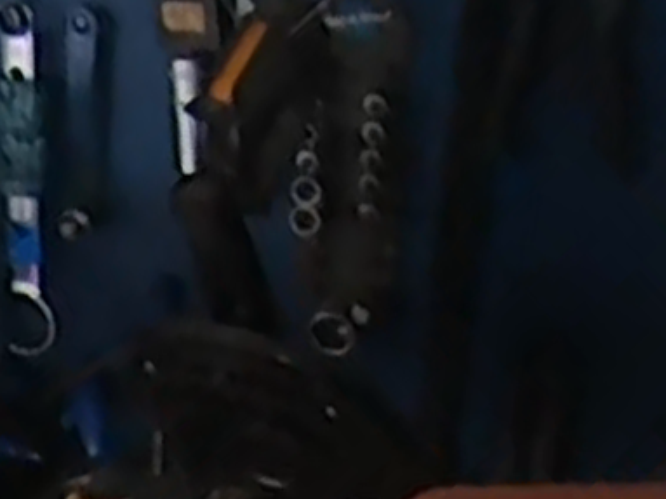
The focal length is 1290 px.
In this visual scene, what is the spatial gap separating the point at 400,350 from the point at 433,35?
0.239m

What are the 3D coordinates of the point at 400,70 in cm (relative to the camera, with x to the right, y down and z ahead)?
(4.5, -11.8, 84.5)

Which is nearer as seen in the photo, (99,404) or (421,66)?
(421,66)

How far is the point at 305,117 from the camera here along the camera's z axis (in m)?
0.659

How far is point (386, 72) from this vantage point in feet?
2.780

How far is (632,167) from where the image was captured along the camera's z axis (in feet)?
2.759

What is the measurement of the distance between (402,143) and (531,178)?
0.297 feet

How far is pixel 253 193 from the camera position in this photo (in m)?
0.616

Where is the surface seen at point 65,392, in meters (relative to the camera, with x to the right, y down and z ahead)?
(-0.199, 0.106, 0.984)

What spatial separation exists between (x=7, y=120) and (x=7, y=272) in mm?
107

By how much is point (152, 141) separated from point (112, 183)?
0.045m

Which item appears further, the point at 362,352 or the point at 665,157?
the point at 362,352

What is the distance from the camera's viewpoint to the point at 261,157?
61.8 cm

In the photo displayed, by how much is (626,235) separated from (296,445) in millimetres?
305

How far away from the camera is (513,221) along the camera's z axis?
2.910 feet

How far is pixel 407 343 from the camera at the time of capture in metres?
0.944

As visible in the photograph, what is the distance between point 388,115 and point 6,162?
27.8 cm

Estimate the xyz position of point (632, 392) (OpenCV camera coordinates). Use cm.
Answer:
(21.1, 10.1, 90.1)

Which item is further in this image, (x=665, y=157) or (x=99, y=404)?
(x=99, y=404)

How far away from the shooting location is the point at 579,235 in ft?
2.853

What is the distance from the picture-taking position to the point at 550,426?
3.083ft
